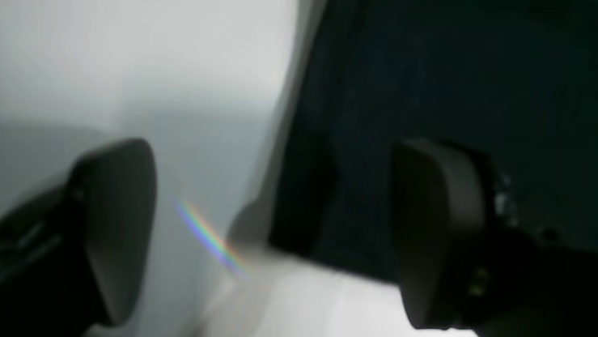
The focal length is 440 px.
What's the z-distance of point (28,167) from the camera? 111 mm
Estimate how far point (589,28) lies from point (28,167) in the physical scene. 208 mm
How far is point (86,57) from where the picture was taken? 116 mm
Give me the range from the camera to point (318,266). 136 mm
